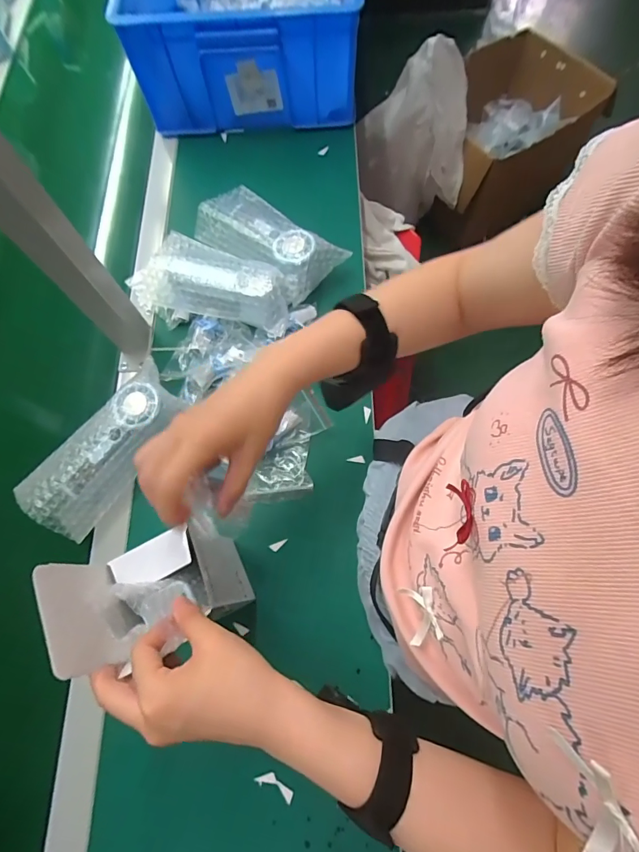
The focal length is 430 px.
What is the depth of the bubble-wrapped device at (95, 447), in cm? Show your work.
Endpoints: (37, 523), (169, 392)
Real span: about 21.4 cm
Apparent span = sqrt((169 - 37)^2 + (523 - 392)^2) = 186 px
Distance from the camera = focal length * real span / apparent span = 430 * 21.4 / 186 = 49.5 cm
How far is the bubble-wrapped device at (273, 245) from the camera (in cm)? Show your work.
Endpoints: (204, 200), (320, 282)
Real span: about 19.4 cm
Apparent span = sqrt((320 - 204)^2 + (282 - 200)^2) = 142 px
Distance from the camera = focal length * real span / apparent span = 430 * 19.4 / 142 = 58.7 cm
